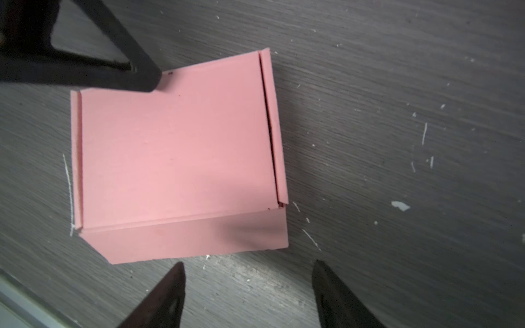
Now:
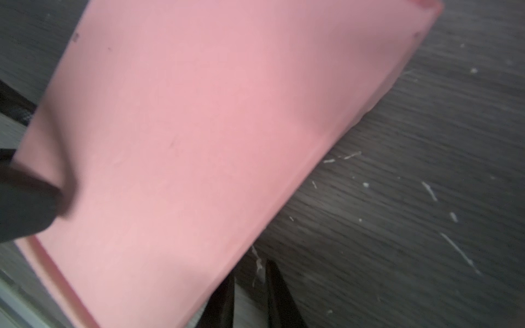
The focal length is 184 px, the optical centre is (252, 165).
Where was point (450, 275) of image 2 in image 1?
[308, 252]
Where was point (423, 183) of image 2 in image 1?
[294, 203]
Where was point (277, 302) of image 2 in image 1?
on the gripper
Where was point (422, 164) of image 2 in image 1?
[294, 193]
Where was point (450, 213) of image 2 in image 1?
[307, 219]
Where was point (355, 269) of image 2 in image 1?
[263, 253]
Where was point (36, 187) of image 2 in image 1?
moved
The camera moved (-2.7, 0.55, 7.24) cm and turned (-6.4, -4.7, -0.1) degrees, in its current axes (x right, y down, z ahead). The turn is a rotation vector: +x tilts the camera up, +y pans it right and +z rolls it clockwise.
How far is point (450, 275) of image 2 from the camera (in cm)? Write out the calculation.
Same point in image 1: (308, 252)
Lens distortion: small, but non-square pixels can throw off triangulation
Depth ≈ 7.8 cm
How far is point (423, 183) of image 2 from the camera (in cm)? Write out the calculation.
Same point in image 1: (294, 203)
Lens distortion: small
Without the rotation = (294, 203) rotated by (6.4, 4.7, 0.1) degrees = (309, 183)
Shift in x = 309 − 423 = -114 px
Pixels from centre = 309 − 252 = 57 px
Depth = (focal length × move right − pixels from centre × move ahead) / shift = (184 × (-2.7) − 57 × 7.24) / (-114) = (-496.8 − 412.68) / (-114) = -909.48 / (-114) = 8.0 cm
